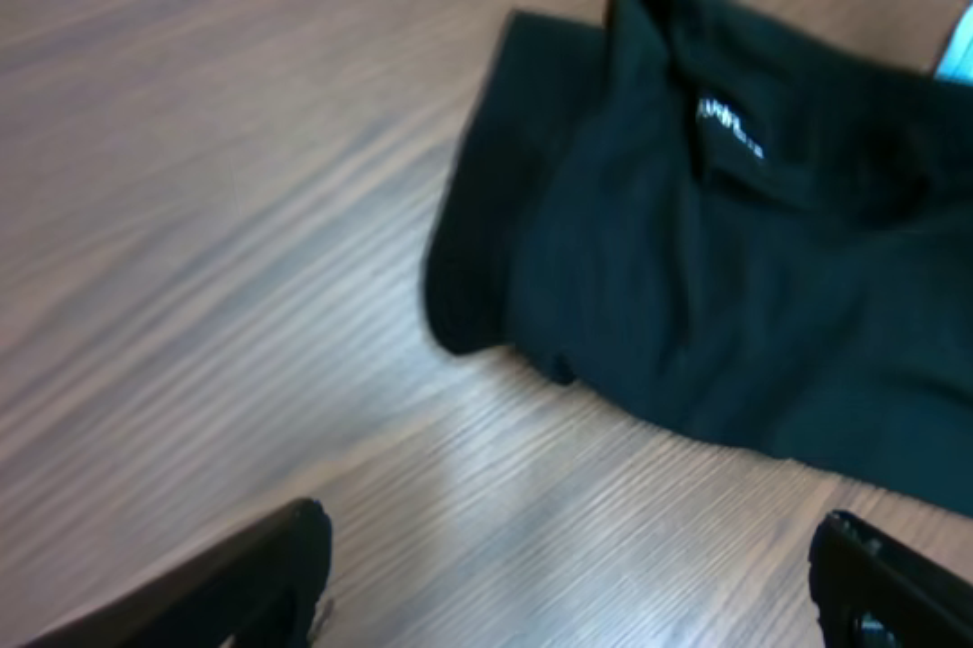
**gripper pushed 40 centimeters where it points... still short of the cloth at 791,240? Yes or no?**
no

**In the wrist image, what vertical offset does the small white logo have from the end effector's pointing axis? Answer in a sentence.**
Seen from the wrist camera, the small white logo sits off the gripper axis vertically, at 3.8 centimeters up.

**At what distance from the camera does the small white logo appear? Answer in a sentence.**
From the lens, the small white logo is about 32.2 centimeters away.

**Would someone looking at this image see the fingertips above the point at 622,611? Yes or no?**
Yes.

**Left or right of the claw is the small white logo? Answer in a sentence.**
Relative to the gripper, the small white logo is on the right.

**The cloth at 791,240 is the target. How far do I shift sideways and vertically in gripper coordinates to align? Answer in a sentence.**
In gripper coordinates, pointing the fingers straight at the cloth at 791,240 calls for a shift of 12.5 centimeters right and 3.1 centimeters down.

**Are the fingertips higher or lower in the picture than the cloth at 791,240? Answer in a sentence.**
In the picture, the fingertips appear lower than the cloth at 791,240.

